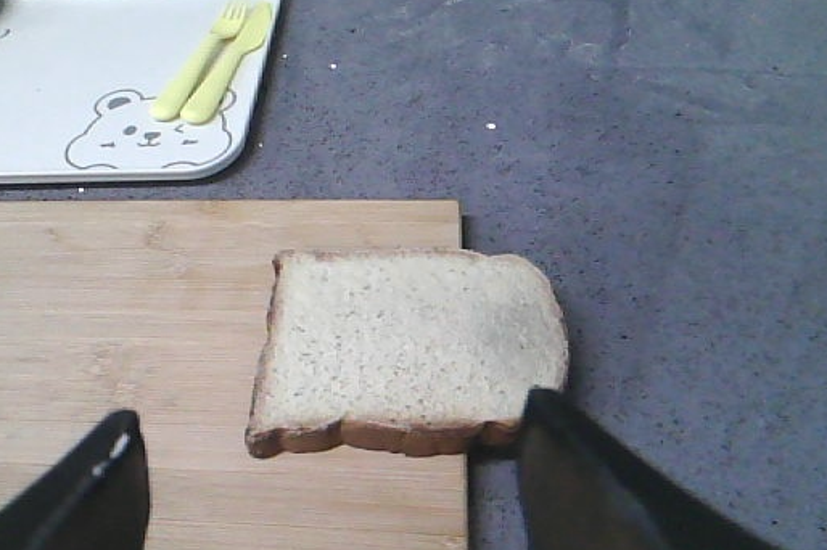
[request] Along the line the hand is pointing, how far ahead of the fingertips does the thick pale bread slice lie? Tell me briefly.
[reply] Roughly 8.6 in ahead of the tips.
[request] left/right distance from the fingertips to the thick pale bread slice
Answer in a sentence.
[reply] My estimate is 1.4 in to the right.
